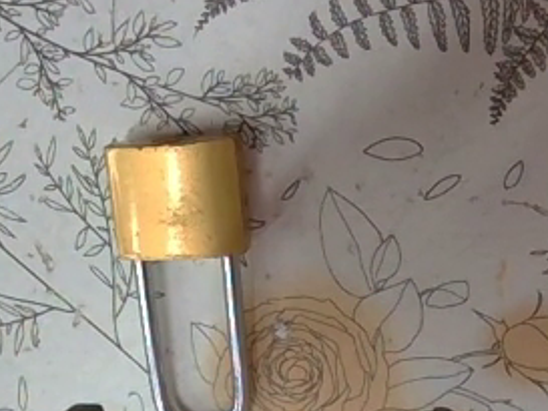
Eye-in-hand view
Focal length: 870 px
polished steel shackle in view: true
long-shackled padlock position in the image: 175,199
